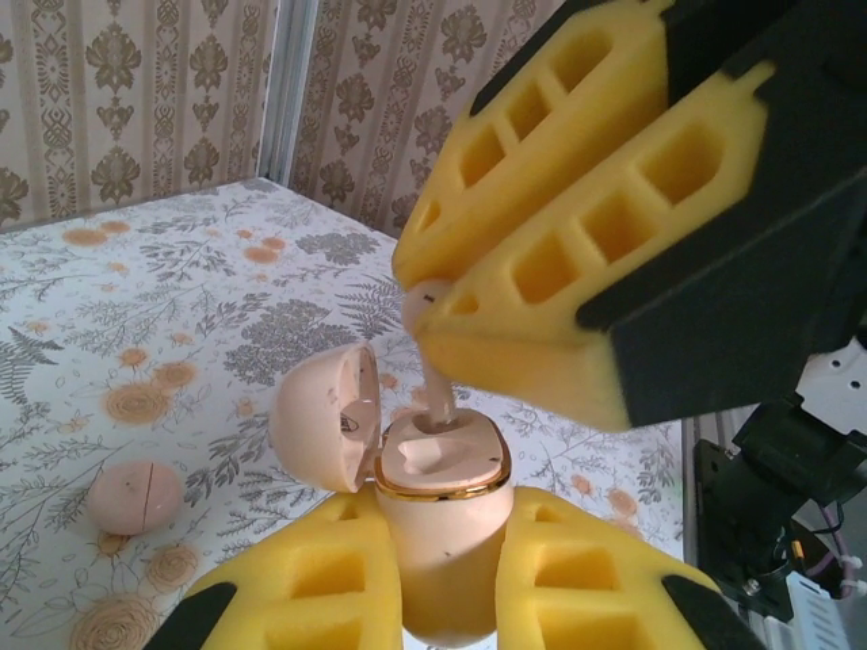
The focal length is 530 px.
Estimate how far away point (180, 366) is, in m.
0.445
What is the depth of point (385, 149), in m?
0.829
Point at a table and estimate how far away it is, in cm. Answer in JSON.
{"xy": [81, 340], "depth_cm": 43.4}
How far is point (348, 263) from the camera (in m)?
0.694
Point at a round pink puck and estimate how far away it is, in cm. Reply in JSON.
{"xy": [137, 494], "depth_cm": 31.6}
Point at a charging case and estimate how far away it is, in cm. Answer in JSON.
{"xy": [446, 467], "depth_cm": 8.3}
